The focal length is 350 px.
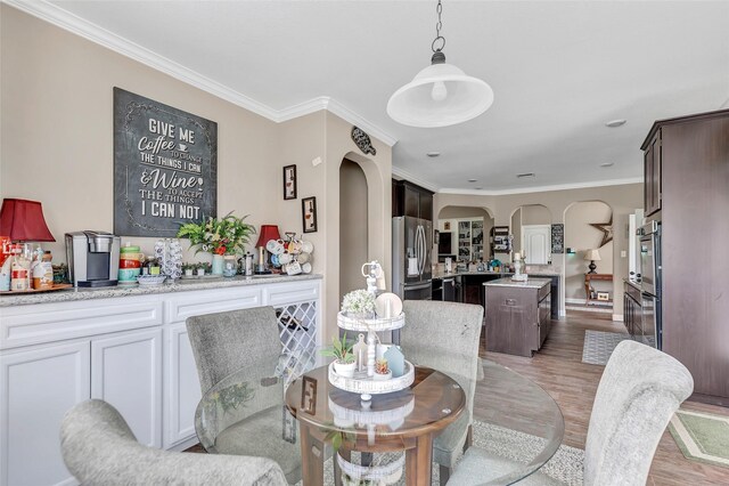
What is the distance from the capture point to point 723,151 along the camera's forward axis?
9.78ft

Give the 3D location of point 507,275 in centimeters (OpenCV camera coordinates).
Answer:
(288, 66, 701)

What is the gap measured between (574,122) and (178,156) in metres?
3.95

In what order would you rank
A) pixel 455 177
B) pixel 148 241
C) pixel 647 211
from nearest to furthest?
pixel 148 241
pixel 647 211
pixel 455 177

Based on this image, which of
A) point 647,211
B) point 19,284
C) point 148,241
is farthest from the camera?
point 647,211

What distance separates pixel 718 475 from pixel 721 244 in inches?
75.3

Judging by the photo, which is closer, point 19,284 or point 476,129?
point 19,284

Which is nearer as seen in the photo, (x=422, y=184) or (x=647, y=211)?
(x=647, y=211)

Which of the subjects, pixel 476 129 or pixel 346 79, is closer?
pixel 346 79

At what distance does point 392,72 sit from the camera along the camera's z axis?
8.99ft

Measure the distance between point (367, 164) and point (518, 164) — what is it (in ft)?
9.58

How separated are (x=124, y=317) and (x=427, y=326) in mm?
1730

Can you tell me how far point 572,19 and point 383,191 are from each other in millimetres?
2346

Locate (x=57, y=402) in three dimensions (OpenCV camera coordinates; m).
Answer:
(-1.50, 0.78, 1.70)

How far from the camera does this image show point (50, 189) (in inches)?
82.0

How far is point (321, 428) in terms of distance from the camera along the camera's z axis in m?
1.11

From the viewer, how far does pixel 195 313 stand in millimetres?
2295

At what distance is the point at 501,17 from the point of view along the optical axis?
2.10m

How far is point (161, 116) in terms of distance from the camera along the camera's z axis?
2.62m

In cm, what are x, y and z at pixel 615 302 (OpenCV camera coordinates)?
(491, 117, 679)

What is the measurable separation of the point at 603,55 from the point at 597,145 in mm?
2459

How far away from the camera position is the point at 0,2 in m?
1.91

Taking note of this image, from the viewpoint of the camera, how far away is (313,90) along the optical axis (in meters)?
3.05
